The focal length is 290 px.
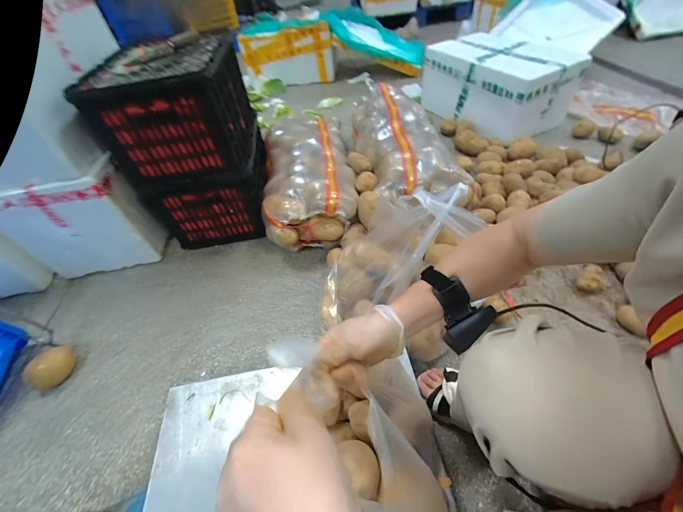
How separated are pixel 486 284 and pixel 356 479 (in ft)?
0.944

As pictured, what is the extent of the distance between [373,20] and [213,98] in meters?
1.874

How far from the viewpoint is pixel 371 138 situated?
110.6 cm

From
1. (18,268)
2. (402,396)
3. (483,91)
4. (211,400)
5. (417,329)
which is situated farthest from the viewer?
(483,91)

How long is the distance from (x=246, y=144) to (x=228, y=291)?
1.572 feet

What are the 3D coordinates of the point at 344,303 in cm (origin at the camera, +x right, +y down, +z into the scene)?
(0.7, 11.5, 71.1)

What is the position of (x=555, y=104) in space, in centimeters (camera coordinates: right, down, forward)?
(86.9, -61.5, 119.0)

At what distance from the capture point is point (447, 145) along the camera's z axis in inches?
52.34

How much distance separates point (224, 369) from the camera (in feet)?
2.420

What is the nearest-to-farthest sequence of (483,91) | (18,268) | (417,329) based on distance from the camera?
1. (417,329)
2. (18,268)
3. (483,91)

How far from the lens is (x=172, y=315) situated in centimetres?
87.7

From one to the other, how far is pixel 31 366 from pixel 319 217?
792 millimetres

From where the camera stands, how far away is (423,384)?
61.7 cm

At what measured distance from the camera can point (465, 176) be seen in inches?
36.32

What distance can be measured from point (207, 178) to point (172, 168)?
0.313 ft

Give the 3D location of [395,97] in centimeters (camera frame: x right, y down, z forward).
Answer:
(22.0, -64.1, 118.6)

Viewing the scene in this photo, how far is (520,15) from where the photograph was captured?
1.469m

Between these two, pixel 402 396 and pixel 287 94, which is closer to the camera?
pixel 402 396

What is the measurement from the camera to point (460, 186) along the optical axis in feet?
1.713

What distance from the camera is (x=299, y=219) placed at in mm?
841

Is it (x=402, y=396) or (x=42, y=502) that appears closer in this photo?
(x=402, y=396)

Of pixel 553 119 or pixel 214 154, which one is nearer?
pixel 214 154

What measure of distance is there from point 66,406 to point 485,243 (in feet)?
3.260
